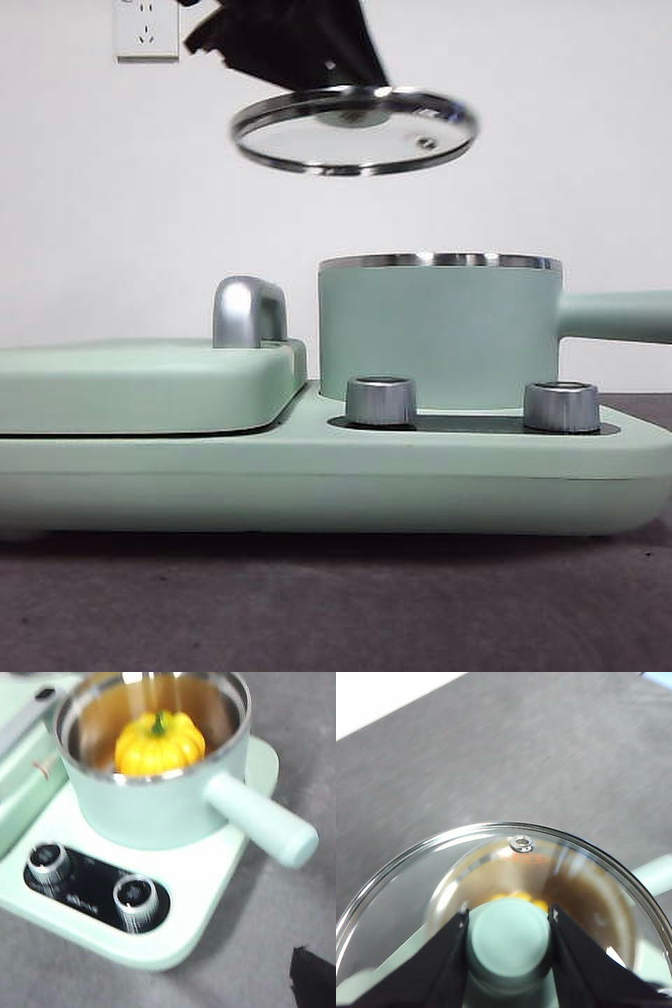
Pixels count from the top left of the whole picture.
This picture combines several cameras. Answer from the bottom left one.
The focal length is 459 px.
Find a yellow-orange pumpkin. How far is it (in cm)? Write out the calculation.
Location: (159, 744)
Endpoints: (114, 748), (203, 739)
Size in pixels = √((203 − 114)² + (748 − 739)²) = 89 px
Actual size ≈ 7.8 cm
Distance = focal length × actual size / size in pixels = 459 × 7.8 / 89 = 40.2 cm
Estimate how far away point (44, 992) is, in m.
0.391
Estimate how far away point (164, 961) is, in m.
0.337
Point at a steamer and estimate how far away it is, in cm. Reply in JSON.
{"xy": [157, 806], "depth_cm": 34.5}
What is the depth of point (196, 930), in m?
0.342
